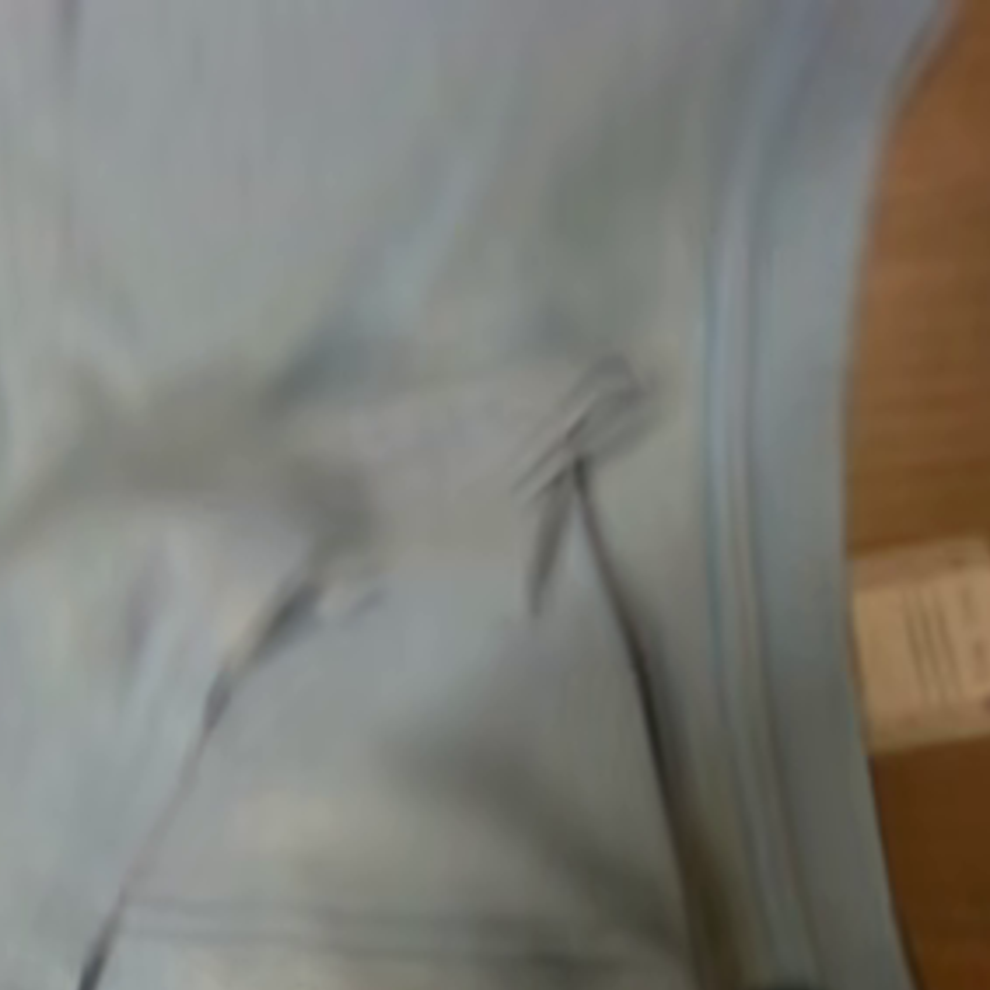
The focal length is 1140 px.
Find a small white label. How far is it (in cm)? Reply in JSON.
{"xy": [939, 648], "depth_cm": 18.1}
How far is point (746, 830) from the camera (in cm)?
19.3
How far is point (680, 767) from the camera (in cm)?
19.6
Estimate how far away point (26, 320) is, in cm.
22.9
